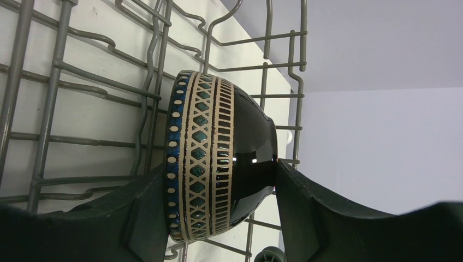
how far in front of the tool tip is the dish rack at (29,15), along the approach
Give it in millimetres. Digits only. 30
From the camera, how far is the patterned bowl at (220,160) (millimetres)? Digits only. 107
Sighting down the gripper, is the dish rack within 49 mm of that line? (Y/N) N
